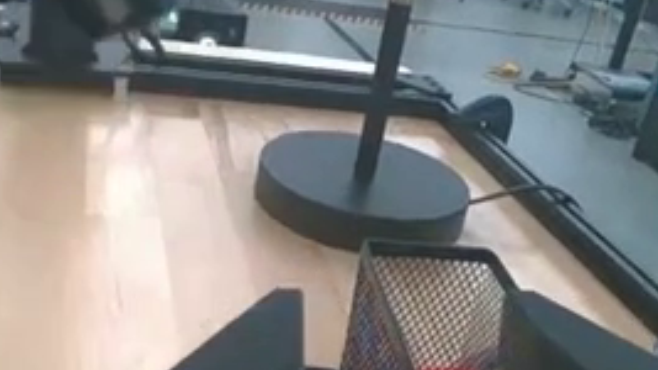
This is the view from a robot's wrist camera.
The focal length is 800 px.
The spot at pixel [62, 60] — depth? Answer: 69.0 cm
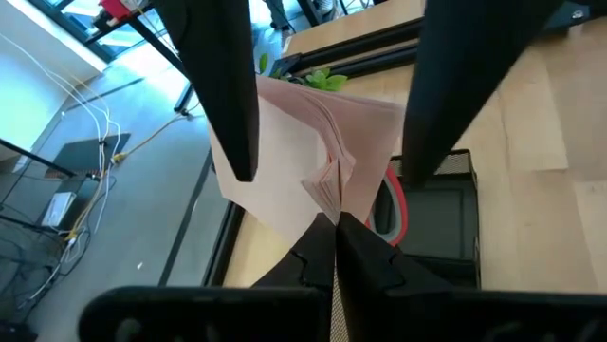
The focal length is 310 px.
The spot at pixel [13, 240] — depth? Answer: 282.6 cm
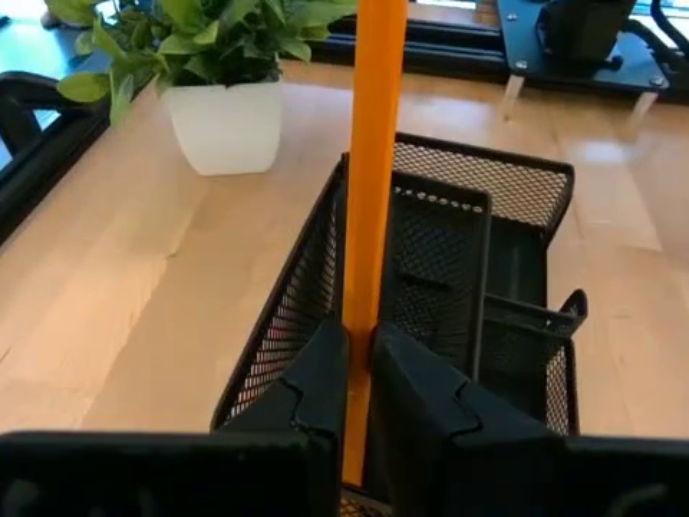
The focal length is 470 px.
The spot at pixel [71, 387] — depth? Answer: 20.1 cm
